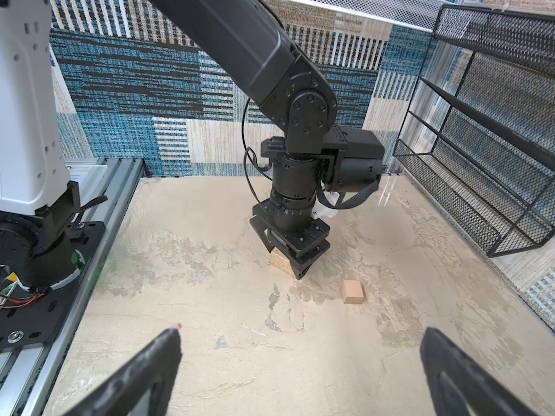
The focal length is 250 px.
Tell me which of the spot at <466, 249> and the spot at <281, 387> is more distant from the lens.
spot at <466, 249>

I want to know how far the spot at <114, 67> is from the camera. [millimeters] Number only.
527

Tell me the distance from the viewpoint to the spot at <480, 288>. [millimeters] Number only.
429

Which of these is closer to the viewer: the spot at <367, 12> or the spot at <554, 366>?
spot at <554, 366>

